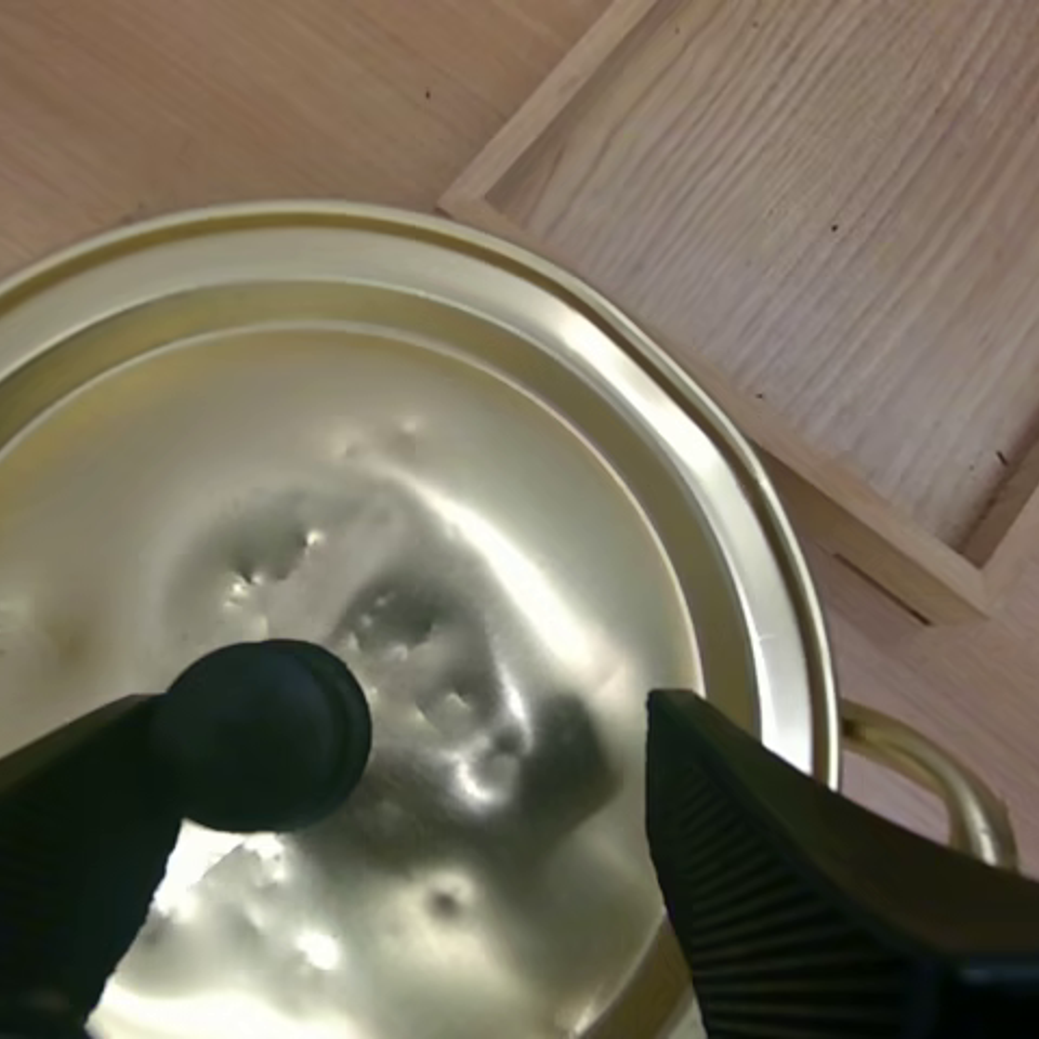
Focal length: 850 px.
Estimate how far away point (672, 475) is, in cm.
14.0
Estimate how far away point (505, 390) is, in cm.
14.4
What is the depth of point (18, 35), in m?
0.224
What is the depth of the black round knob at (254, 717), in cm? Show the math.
Actual size ≈ 2.4 cm
Endpoints: (222, 650), (306, 823)
Size in pixels = √((306 − 222)² + (823 − 650)²) = 192 px
Distance = focal length × actual size / size in pixels = 850 × 2.4 / 192 = 10.6 cm
